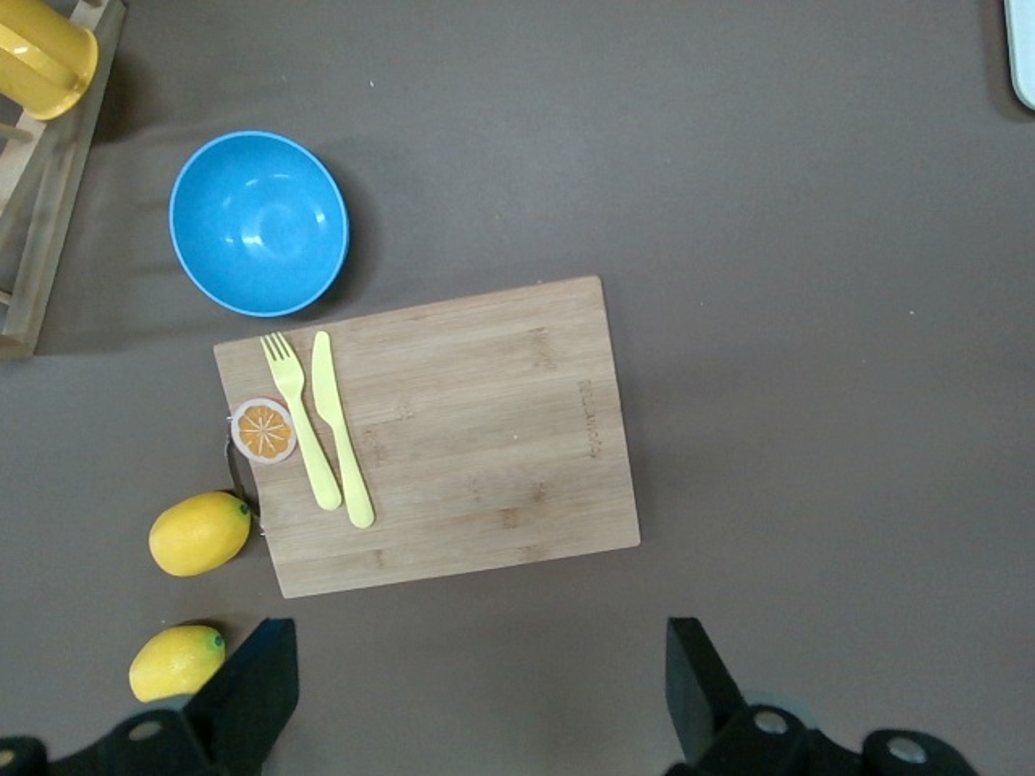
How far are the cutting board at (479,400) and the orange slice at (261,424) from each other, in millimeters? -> 188 millimeters
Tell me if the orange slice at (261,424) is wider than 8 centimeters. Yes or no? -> no
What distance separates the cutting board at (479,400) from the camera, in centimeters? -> 52.7 centimeters
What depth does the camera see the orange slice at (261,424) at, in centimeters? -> 53.4 centimeters
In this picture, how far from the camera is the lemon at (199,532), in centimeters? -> 52.0 centimeters
